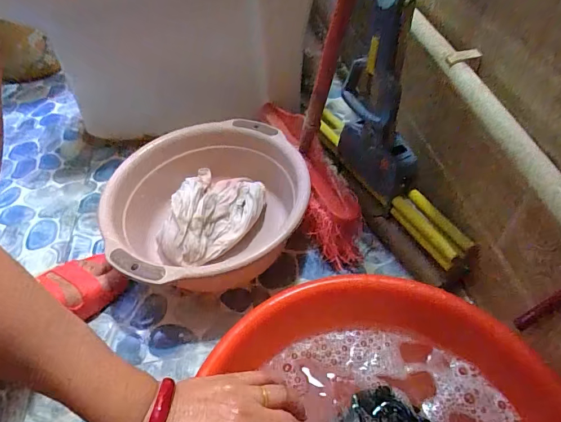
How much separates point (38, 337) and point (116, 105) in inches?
29.11

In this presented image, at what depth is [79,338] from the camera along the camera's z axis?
299 mm

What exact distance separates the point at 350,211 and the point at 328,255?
7.6 cm

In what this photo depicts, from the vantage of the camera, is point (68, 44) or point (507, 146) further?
point (68, 44)

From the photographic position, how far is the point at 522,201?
0.401 meters

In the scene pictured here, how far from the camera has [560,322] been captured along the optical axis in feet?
1.220

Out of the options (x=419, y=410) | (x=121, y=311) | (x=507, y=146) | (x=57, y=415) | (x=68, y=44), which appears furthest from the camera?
(x=68, y=44)

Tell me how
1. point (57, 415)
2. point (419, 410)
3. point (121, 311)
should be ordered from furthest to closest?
1. point (121, 311)
2. point (57, 415)
3. point (419, 410)

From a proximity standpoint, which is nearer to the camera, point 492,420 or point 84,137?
point 492,420

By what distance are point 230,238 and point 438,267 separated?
0.304 meters

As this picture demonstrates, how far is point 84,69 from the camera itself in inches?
32.85

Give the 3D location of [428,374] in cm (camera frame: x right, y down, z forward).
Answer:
(16.1, 17.8, 41.9)

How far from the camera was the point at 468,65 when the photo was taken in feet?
1.352

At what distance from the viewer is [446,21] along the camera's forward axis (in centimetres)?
48.0

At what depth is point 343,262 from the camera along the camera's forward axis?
1.870 feet

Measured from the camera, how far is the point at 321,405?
15.88 inches

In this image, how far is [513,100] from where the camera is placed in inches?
15.38

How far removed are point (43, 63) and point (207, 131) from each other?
0.675 metres

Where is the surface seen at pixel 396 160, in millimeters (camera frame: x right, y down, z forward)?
(166, -72, 551)

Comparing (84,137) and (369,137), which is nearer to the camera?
(369,137)

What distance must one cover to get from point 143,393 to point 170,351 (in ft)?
0.730

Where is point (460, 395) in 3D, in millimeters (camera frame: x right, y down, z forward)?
(188, 193, 402)

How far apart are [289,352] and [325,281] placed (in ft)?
0.310
